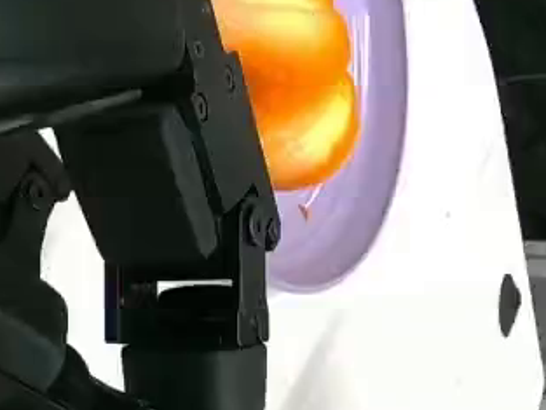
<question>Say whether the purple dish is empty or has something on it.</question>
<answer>The purple dish has something on it.</answer>
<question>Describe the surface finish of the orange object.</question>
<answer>Smooth and shiny</answer>
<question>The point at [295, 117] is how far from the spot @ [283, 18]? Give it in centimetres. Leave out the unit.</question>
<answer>3.0</answer>
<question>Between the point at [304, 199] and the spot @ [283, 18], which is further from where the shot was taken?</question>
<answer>point at [304, 199]</answer>
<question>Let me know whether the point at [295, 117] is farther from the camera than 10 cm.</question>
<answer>yep</answer>
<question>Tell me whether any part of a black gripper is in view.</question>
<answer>Yes, it is.</answer>
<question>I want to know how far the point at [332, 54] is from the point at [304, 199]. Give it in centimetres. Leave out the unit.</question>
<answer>9.7</answer>
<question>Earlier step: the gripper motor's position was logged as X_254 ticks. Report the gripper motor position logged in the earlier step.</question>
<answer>X_254 ticks</answer>
